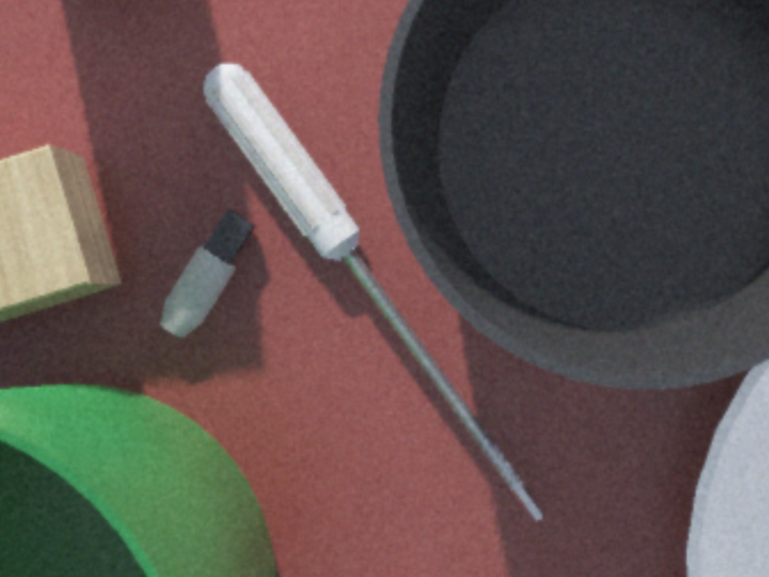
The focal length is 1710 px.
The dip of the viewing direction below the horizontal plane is 87 degrees.
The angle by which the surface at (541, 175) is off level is 0 degrees.
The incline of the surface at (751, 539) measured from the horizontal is 39 degrees.
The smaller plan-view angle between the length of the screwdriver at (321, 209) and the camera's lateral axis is 54 degrees.
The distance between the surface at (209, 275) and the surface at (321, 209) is 3 cm.
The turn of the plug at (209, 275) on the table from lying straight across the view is 58 degrees.
